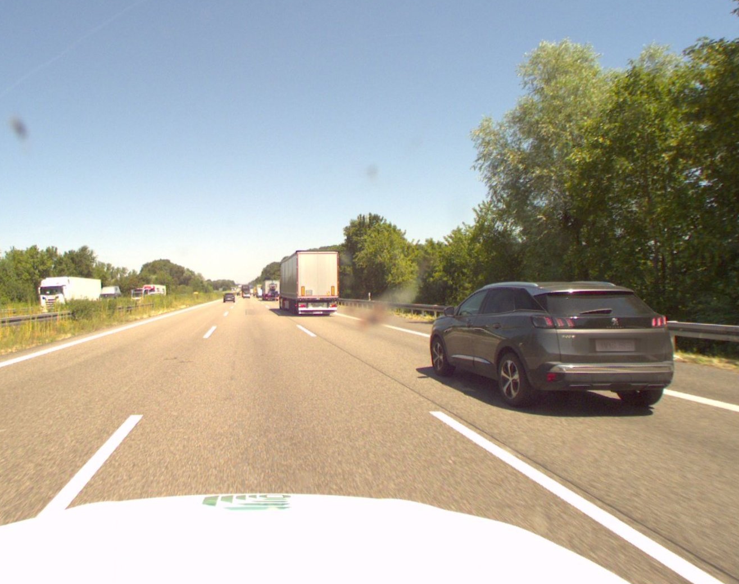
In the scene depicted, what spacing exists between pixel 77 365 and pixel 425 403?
7.34 m

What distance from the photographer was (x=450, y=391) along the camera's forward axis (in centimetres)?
862

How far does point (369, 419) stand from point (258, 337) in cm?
1176

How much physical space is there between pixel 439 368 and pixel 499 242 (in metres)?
18.7

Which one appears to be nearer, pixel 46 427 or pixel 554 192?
pixel 46 427

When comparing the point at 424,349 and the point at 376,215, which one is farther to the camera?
the point at 376,215

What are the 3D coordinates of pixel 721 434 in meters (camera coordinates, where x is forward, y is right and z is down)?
(6.64, 3.45, 1.44)

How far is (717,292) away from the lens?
58.2 feet

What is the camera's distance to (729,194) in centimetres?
1732

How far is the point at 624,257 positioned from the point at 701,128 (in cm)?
476

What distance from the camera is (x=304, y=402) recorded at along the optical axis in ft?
24.2

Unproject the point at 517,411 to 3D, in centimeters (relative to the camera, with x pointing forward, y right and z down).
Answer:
(731, 169, 145)

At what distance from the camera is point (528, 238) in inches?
1067

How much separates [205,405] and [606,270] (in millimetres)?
17428

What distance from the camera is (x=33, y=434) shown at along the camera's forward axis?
5204mm

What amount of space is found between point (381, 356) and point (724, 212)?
38.4 feet

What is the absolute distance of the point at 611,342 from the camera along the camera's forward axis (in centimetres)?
627

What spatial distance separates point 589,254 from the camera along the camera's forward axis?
70.6ft

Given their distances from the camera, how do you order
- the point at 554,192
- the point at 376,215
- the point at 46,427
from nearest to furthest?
the point at 46,427
the point at 554,192
the point at 376,215

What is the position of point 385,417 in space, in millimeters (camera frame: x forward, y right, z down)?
(6647, 120, 1461)

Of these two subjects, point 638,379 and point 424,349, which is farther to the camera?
point 424,349

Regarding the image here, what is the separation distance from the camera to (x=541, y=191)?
23335 mm

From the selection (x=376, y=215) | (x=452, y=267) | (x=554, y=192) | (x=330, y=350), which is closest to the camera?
(x=330, y=350)
